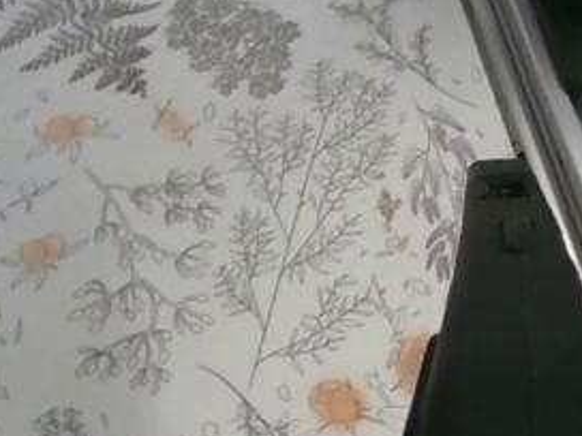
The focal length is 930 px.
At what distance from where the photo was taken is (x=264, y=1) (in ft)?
1.49

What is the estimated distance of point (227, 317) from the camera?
38.2cm

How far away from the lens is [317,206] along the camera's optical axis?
404 millimetres

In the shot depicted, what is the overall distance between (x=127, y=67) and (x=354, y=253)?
0.13 meters

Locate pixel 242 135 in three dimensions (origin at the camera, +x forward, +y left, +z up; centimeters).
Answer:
(42.0, 1.9, 3.6)

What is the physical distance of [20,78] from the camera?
434mm

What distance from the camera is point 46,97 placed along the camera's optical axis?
42.9 cm

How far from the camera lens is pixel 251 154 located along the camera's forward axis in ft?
1.36

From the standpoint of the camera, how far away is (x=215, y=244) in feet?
1.30

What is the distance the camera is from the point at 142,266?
39.2cm

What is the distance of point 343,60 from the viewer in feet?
1.44

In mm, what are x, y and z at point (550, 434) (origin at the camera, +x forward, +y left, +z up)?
(72, -21, -17)

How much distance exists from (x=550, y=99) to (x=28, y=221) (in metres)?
0.23

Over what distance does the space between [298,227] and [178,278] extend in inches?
2.07

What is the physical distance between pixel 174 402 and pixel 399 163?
139mm

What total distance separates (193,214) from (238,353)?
6.4 centimetres

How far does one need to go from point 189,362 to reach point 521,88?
0.643 feet

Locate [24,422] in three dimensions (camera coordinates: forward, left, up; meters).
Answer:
(0.365, 0.094, -0.075)
